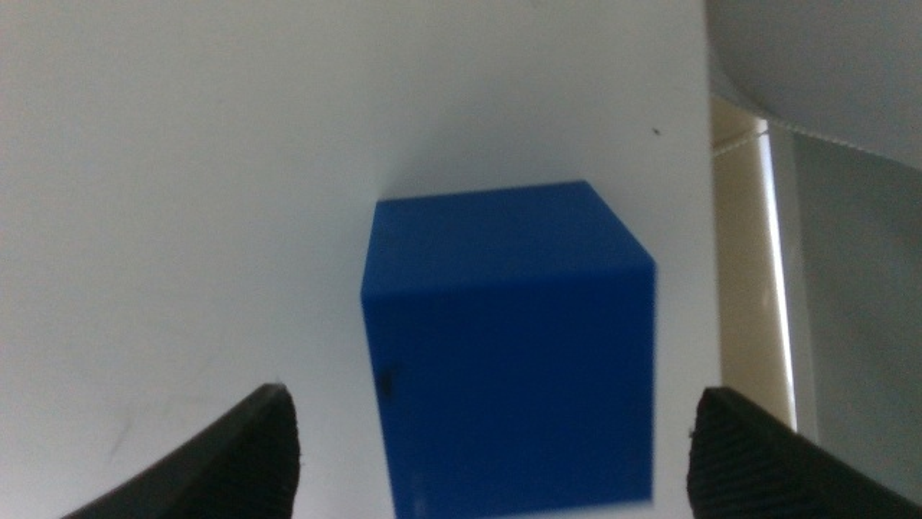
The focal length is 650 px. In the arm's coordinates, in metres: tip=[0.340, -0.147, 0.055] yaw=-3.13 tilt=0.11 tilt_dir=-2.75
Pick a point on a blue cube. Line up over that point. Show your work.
Blue cube: at (503, 339)
Where the gripper would land: (491, 438)
Offset right in the image: about 0.001 m
Offset up in the image: about 0.020 m
Image right, in the arm's axes = (cos(yaw), sin(yaw)) = (cos(-3.13), sin(-3.13)) = (-1.000, -0.012)
Image up, in the arm's axes = (-sin(yaw), cos(yaw)) = (0.012, -1.000)
Move = offset right * image right + offset up * image up = 0.001 * (-1.000, -0.012) + 0.020 * (0.012, -1.000) = (-0.001, -0.020) m
Goal = tip + move = (0.340, -0.147) + (-0.001, -0.020) = (0.339, -0.167) m
Distance to move = sqrt((-0.001)^2 + (-0.020)^2) = 0.02002 m
Lined up to begin with (within 0.02 m)? 0.02002 >= 0.02, so no
